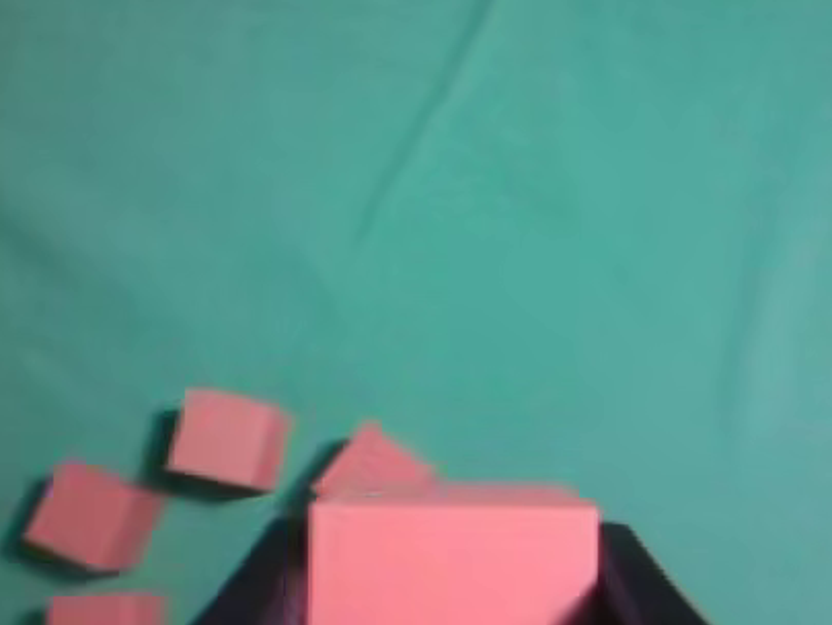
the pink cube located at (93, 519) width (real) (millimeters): 40
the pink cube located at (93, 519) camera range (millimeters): 356
